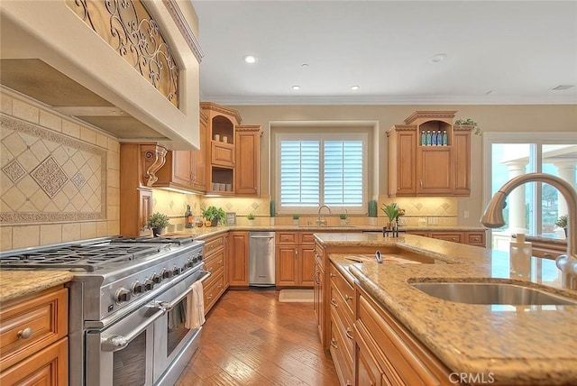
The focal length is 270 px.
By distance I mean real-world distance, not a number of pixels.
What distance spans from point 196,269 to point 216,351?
0.71 meters

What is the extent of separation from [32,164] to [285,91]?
3465mm

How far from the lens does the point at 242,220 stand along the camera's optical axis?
15.3ft

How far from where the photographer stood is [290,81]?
4027 mm

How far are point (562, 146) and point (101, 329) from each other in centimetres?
664

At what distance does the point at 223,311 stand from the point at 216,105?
2857mm

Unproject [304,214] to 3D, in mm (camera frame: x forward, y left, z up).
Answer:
(4809, -279, -375)

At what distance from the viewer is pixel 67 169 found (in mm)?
1849

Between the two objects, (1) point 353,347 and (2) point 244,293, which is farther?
(2) point 244,293

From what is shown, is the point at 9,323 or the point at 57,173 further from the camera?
the point at 57,173

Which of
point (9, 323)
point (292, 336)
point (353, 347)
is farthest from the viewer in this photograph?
point (292, 336)

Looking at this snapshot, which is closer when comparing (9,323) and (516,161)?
(9,323)

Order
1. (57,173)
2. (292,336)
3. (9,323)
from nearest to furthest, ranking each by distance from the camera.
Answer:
(9,323) < (57,173) < (292,336)

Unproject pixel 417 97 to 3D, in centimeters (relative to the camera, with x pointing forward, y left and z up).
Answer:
(460, -219, 161)

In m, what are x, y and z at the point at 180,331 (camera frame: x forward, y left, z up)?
(1.95, 0.77, -0.99)

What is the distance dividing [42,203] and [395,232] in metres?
2.74

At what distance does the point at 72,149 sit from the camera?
1.91m

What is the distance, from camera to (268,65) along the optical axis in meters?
3.55

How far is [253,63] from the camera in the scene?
351 centimetres

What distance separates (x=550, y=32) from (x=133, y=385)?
4761 mm

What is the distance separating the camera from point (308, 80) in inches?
157

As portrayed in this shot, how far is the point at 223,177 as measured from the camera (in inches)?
178

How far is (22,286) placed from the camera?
3.03ft
